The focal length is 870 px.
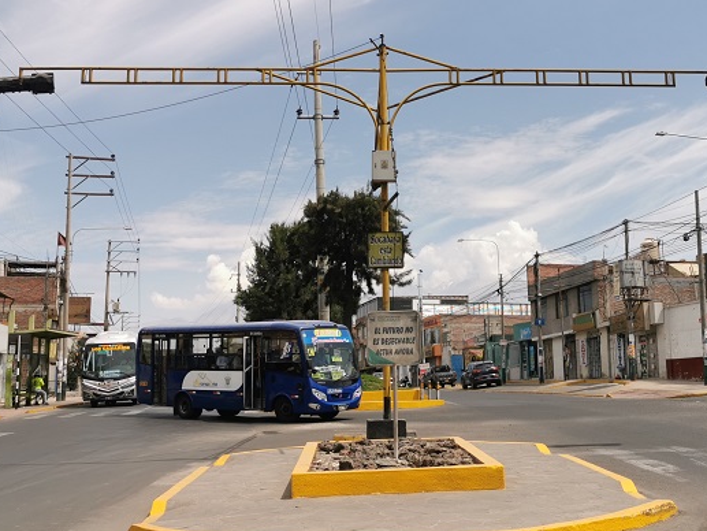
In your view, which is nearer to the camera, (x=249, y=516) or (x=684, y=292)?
(x=249, y=516)

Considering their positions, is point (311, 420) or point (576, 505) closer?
point (576, 505)

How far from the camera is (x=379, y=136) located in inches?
577

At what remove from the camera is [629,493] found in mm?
9344

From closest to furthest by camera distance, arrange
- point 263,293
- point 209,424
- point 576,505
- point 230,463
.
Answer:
point 576,505
point 230,463
point 209,424
point 263,293

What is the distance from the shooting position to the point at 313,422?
2478 centimetres

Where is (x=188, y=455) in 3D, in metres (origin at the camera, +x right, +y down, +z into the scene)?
(-3.08, 3.54, 16.59)

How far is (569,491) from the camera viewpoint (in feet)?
31.1

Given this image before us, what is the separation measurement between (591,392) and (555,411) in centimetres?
1683

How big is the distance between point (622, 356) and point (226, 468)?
44.2 metres

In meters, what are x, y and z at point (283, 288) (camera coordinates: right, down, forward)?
(-4.06, 1.32, 51.58)

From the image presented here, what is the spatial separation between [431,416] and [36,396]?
27436mm

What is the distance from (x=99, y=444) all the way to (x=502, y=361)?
59.2 m

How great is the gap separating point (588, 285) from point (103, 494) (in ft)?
166

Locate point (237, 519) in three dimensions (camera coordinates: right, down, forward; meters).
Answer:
(-1.12, 2.45, 8.56)

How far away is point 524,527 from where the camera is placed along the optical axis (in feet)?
24.7

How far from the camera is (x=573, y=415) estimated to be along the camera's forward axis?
76.7ft

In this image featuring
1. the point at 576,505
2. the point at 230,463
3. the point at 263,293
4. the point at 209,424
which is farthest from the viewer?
the point at 263,293

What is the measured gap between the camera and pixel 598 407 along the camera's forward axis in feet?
89.7

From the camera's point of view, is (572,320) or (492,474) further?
(572,320)

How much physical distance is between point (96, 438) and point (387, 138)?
36.3 ft

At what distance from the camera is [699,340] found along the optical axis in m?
44.8

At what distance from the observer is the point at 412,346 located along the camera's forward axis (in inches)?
454
